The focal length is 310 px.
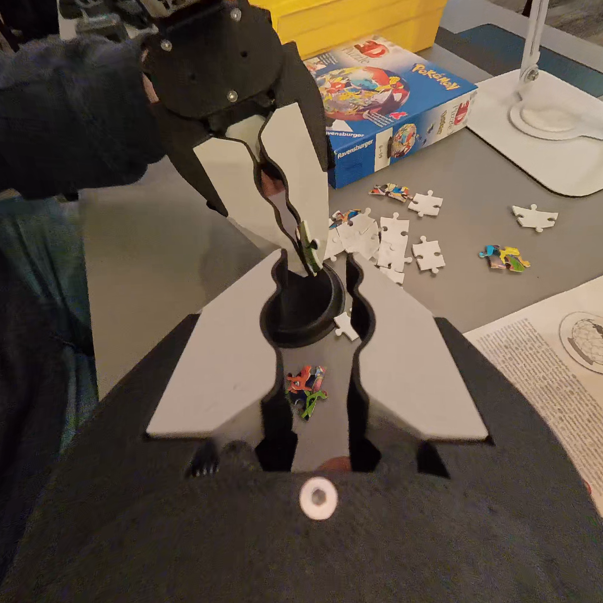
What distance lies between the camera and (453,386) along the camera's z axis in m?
0.07

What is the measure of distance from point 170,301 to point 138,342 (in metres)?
0.04

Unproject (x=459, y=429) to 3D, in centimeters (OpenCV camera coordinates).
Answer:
(3.3, 2.6, 6.4)

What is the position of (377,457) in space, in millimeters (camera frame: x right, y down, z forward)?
(51, 102, 211)

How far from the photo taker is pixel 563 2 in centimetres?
192.5

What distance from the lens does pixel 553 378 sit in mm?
220

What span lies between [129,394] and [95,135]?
0.28m

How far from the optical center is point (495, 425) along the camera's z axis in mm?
65

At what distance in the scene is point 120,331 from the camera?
0.922ft

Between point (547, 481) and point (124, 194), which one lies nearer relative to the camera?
point (547, 481)

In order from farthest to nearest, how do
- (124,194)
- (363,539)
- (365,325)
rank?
(124,194), (365,325), (363,539)

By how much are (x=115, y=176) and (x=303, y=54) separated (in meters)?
0.29

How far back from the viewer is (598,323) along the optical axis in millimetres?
234

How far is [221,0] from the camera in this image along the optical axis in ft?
0.52

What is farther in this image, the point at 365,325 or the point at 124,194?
the point at 124,194

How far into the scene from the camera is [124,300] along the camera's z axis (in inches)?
11.70

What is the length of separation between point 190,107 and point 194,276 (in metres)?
0.17

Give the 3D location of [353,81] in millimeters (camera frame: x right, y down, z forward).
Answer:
(63, -267, 357)

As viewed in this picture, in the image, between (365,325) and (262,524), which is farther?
(365,325)

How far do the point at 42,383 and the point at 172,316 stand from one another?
0.414 feet

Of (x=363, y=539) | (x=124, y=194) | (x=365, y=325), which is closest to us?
(x=363, y=539)

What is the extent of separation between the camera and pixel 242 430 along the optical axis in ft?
0.23

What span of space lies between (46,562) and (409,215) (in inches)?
12.79
